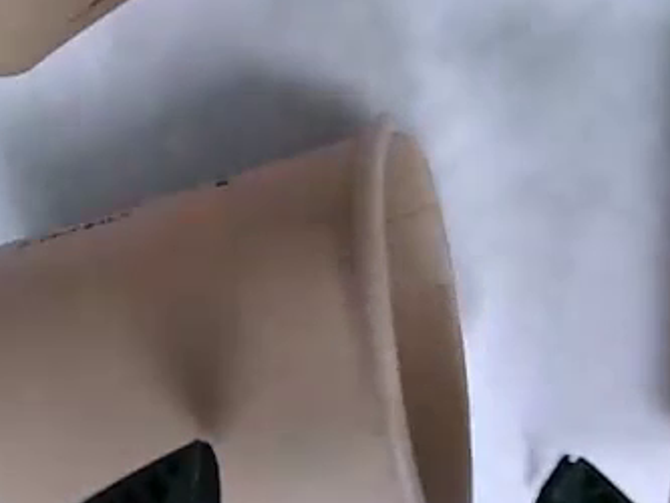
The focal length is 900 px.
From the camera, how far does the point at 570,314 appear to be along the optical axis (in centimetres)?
19.2

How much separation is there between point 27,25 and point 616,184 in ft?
0.371

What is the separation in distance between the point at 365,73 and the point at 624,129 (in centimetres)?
5.0

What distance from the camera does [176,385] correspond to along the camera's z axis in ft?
0.451

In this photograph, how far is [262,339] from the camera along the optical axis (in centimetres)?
13.0

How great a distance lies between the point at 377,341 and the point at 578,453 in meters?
0.099

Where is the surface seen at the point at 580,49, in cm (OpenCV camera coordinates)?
(4.5, -3.7, 17.5)

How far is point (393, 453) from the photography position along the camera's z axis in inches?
4.90

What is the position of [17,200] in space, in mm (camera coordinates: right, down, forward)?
(-68, -11, 190)

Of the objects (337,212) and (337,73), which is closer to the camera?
(337,212)

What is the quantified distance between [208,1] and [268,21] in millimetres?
12

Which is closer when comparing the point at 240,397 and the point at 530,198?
the point at 240,397

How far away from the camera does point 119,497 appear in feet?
0.371

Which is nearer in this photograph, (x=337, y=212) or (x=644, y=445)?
(x=337, y=212)

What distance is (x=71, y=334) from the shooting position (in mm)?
145

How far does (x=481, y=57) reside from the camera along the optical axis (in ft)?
0.577

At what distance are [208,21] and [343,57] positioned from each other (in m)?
0.027

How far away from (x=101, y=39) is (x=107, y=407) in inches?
2.99

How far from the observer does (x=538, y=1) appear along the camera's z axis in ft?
0.565

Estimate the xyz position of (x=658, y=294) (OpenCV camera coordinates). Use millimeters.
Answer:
(65, 9, 190)

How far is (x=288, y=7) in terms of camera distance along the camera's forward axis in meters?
0.174
